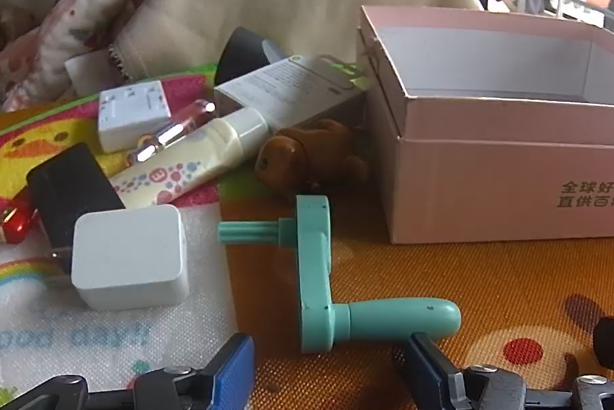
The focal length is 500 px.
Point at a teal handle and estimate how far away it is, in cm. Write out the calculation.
Position in the image: (379, 318)
Edges: (334, 323), (461, 316)
Apparent span = √((461 − 334)² + (323 − 316)²) = 127 px
Actual span ≈ 4.4 cm
Depth = focal length × actual span / apparent span = 500 × 4.4 / 127 = 17.3 cm
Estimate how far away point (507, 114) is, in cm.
18.8
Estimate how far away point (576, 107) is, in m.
0.186
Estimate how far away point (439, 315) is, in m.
0.167
